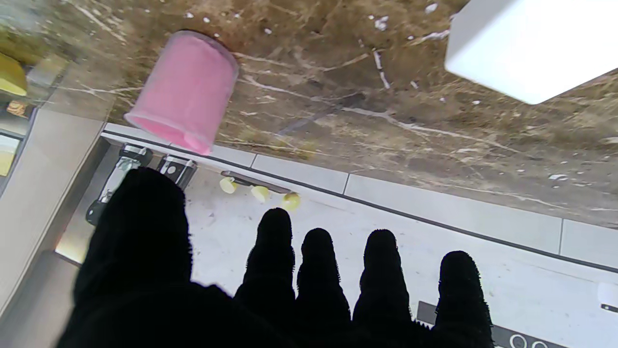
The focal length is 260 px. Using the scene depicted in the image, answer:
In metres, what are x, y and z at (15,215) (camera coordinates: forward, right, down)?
(0.675, -0.777, 0.099)

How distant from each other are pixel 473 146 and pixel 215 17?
0.854 feet

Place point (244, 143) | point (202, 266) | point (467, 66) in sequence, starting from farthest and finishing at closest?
point (202, 266) > point (244, 143) > point (467, 66)

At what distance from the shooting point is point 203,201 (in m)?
0.645

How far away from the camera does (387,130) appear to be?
284 mm

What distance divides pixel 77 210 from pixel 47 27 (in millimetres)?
603

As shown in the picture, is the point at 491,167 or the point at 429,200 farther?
the point at 429,200

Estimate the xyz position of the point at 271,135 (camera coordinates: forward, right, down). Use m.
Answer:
(0.409, -0.063, -0.066)

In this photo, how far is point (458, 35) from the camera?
127 mm

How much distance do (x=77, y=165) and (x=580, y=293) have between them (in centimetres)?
121.4

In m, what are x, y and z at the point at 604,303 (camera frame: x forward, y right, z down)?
(0.487, 0.556, 0.240)

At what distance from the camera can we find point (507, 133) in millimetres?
230

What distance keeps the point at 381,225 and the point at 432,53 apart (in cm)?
46.6

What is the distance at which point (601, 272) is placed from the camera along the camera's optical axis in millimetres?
503

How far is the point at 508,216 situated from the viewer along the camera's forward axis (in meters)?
0.561

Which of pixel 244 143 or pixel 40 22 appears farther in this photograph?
pixel 244 143

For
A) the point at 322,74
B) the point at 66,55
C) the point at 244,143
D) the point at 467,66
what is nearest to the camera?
the point at 467,66

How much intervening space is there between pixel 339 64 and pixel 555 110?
15.7 centimetres

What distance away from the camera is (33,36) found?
0.951 feet

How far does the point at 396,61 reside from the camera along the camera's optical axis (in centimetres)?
18.0

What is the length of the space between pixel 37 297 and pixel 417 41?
92.4cm

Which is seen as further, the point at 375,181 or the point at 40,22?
the point at 375,181

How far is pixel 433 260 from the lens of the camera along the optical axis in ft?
1.807
